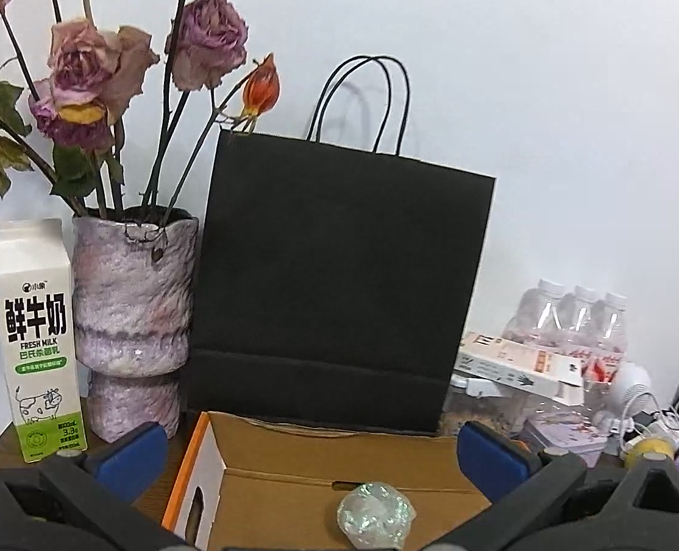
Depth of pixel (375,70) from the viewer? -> Its depth is about 47.5 centimetres.
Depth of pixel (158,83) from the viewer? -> Its depth is about 44.6 centimetres.
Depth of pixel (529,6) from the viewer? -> Its depth is about 47.0 centimetres.
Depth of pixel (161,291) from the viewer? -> Its depth is about 38.8 centimetres.
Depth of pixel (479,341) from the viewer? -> Its depth is about 50.0 centimetres.
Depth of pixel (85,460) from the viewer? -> Its depth is about 9.2 centimetres.
